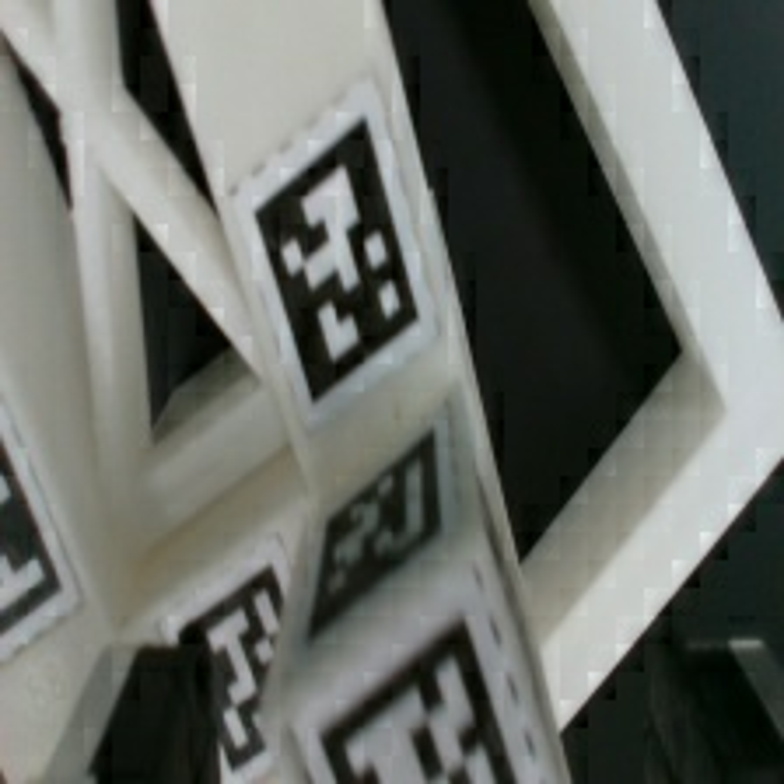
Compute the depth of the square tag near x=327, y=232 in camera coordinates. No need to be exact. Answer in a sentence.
Its depth is about 9 centimeters.

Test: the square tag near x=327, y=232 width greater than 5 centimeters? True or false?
False

